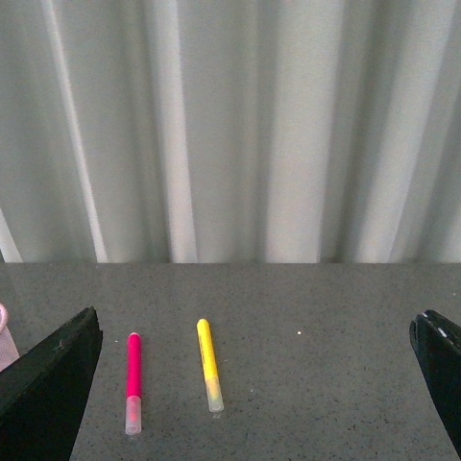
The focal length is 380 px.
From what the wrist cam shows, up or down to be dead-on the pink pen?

down

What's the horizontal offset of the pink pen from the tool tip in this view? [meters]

0.102 to the left

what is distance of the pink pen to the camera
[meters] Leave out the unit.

0.422

